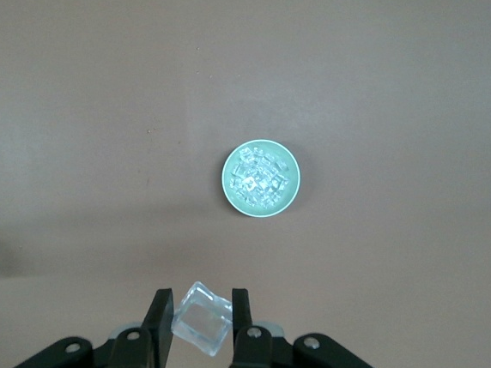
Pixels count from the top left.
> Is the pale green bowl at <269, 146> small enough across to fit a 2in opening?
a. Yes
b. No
b
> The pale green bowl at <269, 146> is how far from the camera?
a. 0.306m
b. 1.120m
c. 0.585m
c
